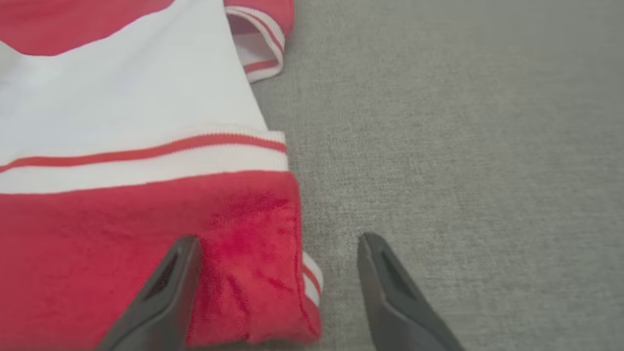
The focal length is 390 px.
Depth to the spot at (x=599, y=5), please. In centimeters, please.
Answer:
22.3 centimeters.
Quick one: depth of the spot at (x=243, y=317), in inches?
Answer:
3.9 inches.
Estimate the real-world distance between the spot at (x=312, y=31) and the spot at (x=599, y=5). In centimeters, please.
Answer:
15.7 centimeters.
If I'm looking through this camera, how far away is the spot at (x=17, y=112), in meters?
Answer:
0.144 meters.
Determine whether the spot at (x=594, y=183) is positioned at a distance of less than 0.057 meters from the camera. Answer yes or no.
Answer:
No.
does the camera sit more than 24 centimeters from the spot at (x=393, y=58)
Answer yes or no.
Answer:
No.
